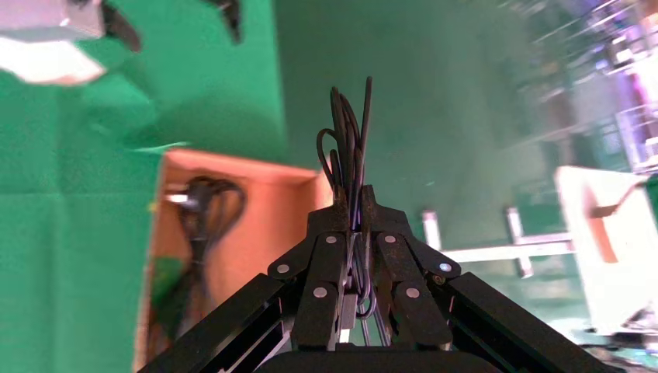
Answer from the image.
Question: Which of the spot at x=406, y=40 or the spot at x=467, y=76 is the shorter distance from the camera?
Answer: The spot at x=406, y=40

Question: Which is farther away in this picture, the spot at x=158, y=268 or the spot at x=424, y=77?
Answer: The spot at x=424, y=77

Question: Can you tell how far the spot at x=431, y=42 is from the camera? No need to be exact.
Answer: 1.8 meters

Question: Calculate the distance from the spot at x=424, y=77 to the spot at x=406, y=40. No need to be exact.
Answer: 0.2 meters

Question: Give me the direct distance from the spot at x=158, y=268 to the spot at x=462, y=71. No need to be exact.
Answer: 2.0 meters

